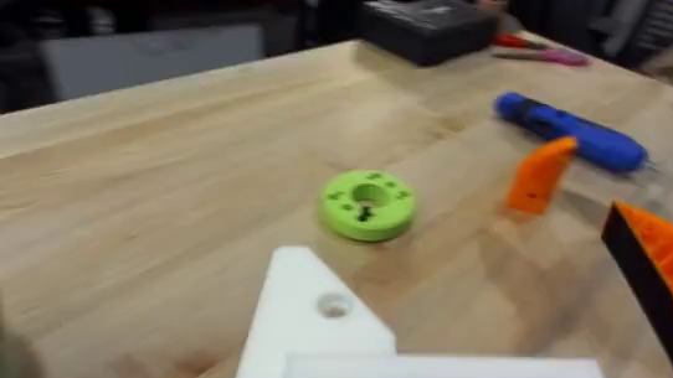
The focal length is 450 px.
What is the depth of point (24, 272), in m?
0.329
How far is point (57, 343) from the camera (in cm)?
29.0
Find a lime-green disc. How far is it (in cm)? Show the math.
Location: (368, 203)
Endpoints: (320, 205), (415, 205)
Size in pixels = 415 - 320 = 95 px
True size: about 8.7 cm
Depth = focal length * true size / size in pixels = 450 * 8.7 / 95 = 41.2 cm
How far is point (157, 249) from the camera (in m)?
0.362
